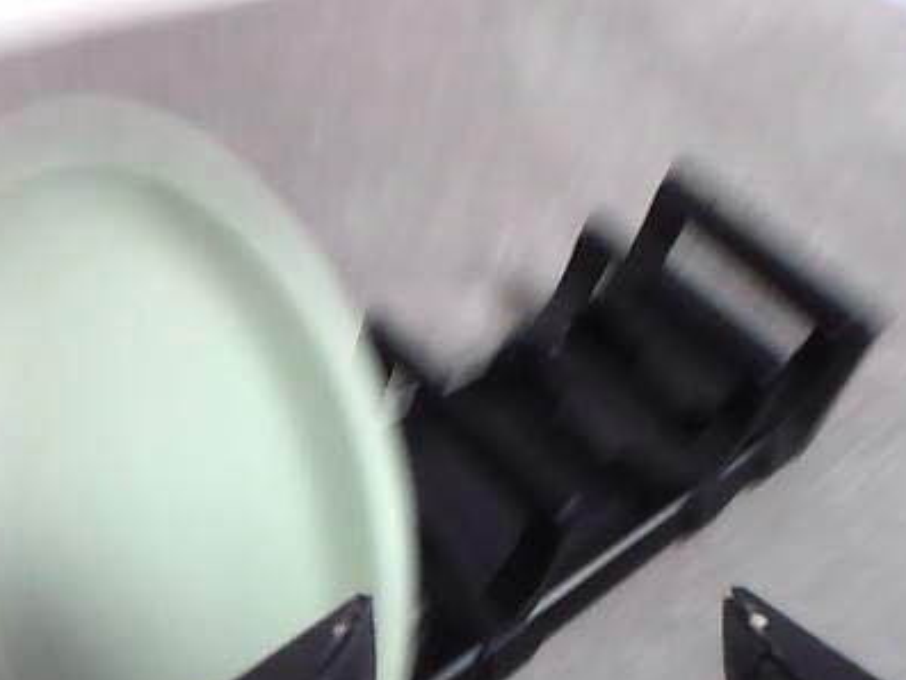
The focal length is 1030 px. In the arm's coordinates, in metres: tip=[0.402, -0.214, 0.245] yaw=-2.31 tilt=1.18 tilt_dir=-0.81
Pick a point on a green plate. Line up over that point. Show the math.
Green plate: at (126, 468)
Going straight down, the gripper lands: below the image
Offset right in the image ≈ -0.096 m
Offset up in the image ≈ 0.118 m
Image right, in the arm's axes = (cos(yaw), sin(yaw)) = (cos(-2.31), sin(-2.31)) = (-0.674, -0.739)
Image up, in the arm's axes = (-sin(yaw), cos(yaw)) = (0.739, -0.674)
Move = offset right × image right + offset up × image up = -0.096 × (-0.674, -0.739) + 0.118 × (0.739, -0.674) = (0.152, -0.009) m
Goal = tip + move = (0.402, -0.214) + (0.152, -0.009) = (0.554, -0.223) m
Length of the move = √(0.152² + (-0.009)²) = 0.152 m
Already lined up (within 0.02 m)? 0.152 ≥ 0.02, so no
